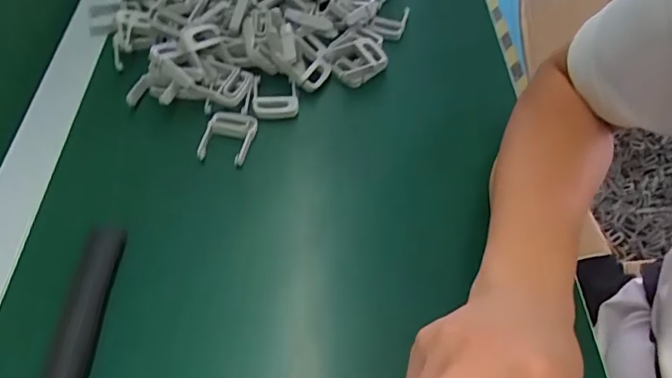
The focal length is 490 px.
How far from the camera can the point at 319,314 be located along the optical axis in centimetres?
58.3

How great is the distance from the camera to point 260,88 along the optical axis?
0.444 meters

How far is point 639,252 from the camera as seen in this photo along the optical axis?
1.101 m

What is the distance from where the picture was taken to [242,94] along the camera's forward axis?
0.426 m

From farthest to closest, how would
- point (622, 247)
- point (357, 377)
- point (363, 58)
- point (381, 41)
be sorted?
point (622, 247), point (357, 377), point (381, 41), point (363, 58)

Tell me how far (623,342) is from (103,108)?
1.649 feet

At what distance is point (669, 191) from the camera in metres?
1.226

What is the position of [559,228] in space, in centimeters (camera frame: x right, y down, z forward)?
(15.1, 2.7, 32.5)

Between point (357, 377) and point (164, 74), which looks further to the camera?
point (357, 377)

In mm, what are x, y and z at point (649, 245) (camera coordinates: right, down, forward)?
(724, 130, 1103)

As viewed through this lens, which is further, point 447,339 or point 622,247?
point 622,247

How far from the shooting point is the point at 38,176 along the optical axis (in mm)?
426

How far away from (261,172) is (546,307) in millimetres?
279

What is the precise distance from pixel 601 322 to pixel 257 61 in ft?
1.272

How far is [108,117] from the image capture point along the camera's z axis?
0.468m

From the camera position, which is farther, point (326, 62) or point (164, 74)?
point (326, 62)

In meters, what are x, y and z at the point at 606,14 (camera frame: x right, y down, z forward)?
(0.188, -0.121, 0.337)

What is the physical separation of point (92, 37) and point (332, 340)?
424mm

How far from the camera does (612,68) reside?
0.328m

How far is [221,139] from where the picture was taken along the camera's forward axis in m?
0.421

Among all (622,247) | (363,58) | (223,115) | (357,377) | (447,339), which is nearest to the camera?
(447,339)

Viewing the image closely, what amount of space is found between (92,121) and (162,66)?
0.103 metres

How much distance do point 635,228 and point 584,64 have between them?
0.958 metres
